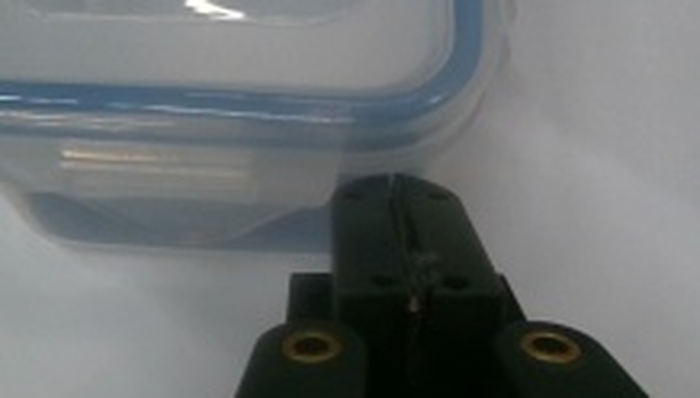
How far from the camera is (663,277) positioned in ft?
0.443

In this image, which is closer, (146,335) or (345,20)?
(345,20)

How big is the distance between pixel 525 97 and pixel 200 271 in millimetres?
81

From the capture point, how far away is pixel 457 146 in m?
0.151

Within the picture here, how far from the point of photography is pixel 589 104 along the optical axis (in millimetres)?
158

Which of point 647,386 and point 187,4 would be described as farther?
point 647,386

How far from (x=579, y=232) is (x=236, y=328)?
0.070 metres

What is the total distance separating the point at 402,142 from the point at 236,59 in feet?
0.086

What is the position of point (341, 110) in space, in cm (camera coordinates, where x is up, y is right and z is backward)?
(1.2, -0.1, -9.3)

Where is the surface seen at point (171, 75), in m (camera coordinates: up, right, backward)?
(0.017, -0.024, -0.095)

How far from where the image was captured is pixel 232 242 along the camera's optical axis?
134 mm

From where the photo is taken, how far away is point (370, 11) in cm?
10.1

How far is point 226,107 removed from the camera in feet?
0.303

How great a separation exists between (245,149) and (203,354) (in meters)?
0.046

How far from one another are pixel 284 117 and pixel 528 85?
0.085m

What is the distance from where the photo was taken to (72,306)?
130mm

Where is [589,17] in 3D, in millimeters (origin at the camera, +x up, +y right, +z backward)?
(44, 58, -173)

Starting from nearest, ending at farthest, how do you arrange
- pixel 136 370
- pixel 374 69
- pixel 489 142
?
pixel 374 69 < pixel 136 370 < pixel 489 142

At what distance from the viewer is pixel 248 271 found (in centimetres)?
13.4

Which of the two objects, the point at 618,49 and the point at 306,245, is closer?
the point at 306,245

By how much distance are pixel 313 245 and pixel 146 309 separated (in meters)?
0.034

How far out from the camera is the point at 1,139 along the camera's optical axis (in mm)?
96

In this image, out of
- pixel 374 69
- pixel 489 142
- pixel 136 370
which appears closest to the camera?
pixel 374 69
